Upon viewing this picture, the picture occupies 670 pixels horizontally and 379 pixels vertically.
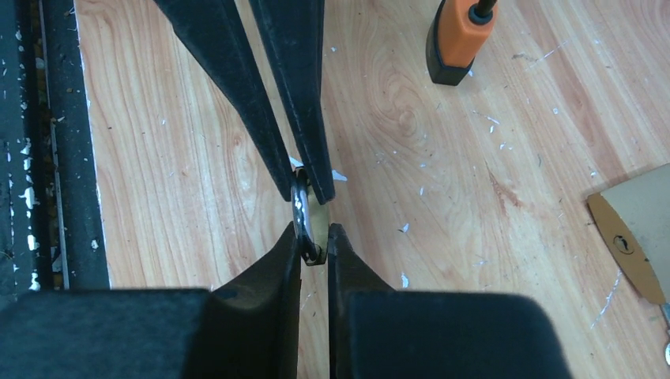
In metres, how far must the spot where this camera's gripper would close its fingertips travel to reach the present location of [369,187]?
0.042

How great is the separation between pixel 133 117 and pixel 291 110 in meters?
0.133

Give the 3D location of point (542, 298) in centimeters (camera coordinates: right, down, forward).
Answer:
(10.4, 5.5, 16.5)

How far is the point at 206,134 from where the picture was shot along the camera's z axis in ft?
0.591

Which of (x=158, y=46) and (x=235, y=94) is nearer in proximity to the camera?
(x=235, y=94)

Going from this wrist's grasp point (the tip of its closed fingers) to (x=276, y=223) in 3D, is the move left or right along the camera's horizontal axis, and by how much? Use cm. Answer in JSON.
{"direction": "left", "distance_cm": 2.2}

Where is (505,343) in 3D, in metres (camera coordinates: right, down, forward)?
(0.016, 0.014, 0.030)

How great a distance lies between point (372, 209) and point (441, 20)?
105 millimetres

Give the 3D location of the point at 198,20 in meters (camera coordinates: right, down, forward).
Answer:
(-0.029, -0.036, 0.073)

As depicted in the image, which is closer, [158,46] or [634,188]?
[634,188]

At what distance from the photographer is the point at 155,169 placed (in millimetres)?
175

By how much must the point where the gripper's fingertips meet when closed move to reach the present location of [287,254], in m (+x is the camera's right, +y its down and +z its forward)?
(-0.008, 0.001, -0.046)

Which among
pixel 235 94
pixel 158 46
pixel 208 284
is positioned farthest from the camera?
pixel 158 46

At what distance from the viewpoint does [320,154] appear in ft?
0.332

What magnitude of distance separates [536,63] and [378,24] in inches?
3.75

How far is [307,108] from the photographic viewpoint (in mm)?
91

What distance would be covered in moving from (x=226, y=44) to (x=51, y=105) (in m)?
0.173

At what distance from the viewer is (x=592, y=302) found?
6.52 inches

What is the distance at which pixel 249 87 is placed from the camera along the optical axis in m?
0.085

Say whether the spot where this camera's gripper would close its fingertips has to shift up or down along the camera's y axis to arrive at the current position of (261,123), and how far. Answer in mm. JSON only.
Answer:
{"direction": "up", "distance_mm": 37}

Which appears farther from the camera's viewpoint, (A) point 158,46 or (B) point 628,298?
(A) point 158,46

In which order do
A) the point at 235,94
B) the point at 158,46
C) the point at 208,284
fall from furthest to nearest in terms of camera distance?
the point at 158,46
the point at 208,284
the point at 235,94

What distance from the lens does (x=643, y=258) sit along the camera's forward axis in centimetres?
15.6

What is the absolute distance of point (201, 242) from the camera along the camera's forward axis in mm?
166

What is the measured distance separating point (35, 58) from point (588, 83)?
0.320m

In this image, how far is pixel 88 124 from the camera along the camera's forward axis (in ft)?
0.603
